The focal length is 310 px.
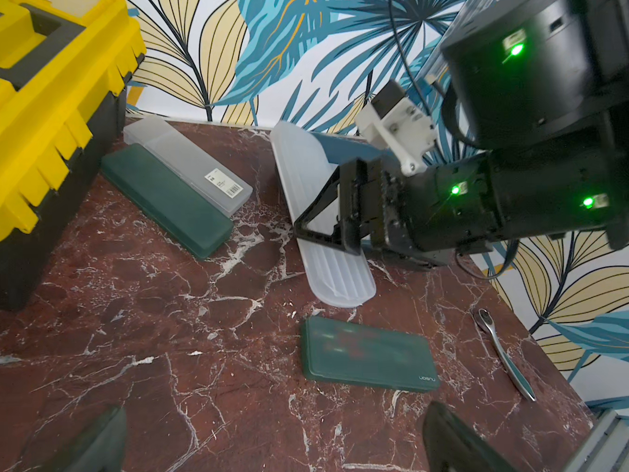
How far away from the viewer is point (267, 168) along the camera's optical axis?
60.1cm

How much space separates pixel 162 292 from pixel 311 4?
54.6cm

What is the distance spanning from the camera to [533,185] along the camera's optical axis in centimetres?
19.3

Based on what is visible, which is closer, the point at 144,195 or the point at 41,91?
the point at 41,91

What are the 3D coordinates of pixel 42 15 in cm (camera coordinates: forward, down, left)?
(27.9, -20.8, 27.3)

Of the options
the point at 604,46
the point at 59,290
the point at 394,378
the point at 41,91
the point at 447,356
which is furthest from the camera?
the point at 447,356

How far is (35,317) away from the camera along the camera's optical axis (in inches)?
10.91

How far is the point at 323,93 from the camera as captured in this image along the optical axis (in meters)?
0.745

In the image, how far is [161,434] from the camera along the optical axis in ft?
0.914

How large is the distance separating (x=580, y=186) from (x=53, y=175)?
353 millimetres

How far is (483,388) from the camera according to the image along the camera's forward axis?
525 millimetres

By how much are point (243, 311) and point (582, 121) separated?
0.349 m

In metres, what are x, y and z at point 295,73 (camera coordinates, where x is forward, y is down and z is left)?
(0.668, -0.325, 0.045)

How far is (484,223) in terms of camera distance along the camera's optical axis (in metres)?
0.212

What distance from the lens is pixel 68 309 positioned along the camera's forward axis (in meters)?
0.295

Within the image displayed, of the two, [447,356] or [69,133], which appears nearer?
[69,133]

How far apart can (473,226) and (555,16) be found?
106mm
